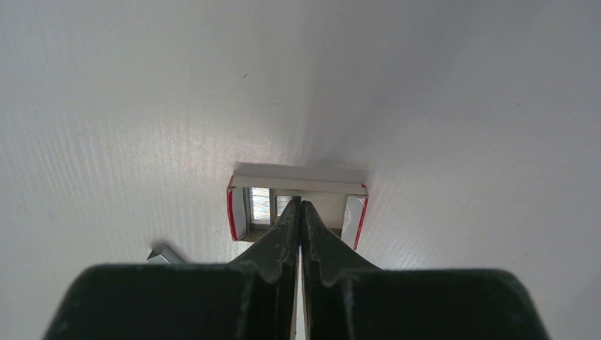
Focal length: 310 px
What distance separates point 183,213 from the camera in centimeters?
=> 17.0
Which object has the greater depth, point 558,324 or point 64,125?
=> point 558,324
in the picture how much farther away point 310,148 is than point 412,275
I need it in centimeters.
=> 10.9
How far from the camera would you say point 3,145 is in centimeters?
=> 15.1
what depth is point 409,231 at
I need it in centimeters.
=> 16.9
